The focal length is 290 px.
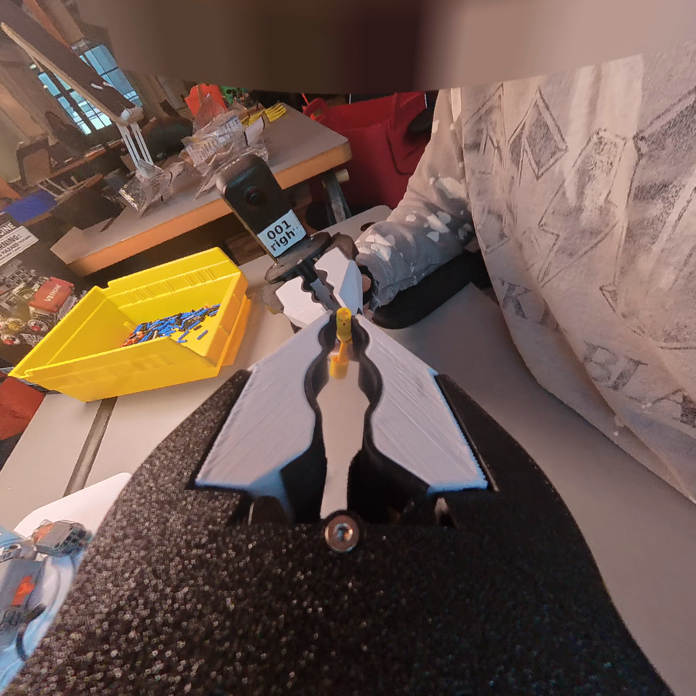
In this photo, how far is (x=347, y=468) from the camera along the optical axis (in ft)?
0.97

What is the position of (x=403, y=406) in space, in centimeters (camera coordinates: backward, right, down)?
(-8.4, 1.6, 1.7)

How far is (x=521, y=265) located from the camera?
0.869 ft

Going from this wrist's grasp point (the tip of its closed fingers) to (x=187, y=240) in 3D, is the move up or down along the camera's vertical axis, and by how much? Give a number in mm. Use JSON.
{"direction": "up", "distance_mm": 213}

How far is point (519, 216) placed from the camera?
23.8 centimetres

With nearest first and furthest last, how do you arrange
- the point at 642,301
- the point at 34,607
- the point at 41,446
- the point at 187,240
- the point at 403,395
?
the point at 403,395
the point at 642,301
the point at 34,607
the point at 41,446
the point at 187,240

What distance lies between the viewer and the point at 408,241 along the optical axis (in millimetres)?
385

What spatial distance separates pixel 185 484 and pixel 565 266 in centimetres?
25.7

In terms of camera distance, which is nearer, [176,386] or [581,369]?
[581,369]

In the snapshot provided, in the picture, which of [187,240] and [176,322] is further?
[187,240]

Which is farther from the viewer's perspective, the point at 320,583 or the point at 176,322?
the point at 176,322

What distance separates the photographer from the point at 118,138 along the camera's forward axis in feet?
12.89

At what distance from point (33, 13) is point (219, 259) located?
6719 millimetres

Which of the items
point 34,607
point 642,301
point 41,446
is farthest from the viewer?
point 41,446

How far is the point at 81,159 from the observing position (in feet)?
10.03

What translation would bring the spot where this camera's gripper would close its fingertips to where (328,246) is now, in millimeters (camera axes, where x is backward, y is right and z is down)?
(-103, -17, -75)

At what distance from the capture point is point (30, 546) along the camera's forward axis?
1.032 feet

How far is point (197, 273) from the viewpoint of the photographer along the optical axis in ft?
1.73

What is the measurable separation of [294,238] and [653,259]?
25.8 cm

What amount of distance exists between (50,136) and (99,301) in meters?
5.11

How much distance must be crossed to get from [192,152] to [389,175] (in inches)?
24.31

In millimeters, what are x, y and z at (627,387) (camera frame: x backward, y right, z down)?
(-203, 195, 27)

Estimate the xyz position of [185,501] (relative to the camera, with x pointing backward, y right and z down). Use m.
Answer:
(-0.061, -0.034, 0.032)

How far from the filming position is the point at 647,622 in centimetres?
17.7

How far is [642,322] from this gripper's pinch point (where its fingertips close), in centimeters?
18.0

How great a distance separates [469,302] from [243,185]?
30.1 cm

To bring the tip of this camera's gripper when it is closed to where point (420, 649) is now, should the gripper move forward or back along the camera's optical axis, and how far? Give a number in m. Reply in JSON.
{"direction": "back", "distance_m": 0.113}
